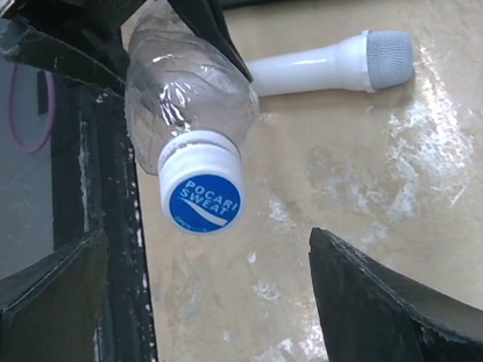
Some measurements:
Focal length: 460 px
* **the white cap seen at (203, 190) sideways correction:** left: 0.1 cm
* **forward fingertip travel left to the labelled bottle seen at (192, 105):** 5.5 cm
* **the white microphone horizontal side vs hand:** right
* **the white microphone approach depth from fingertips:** 21.4 cm
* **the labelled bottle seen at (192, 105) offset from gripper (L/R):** left: 0.6 cm
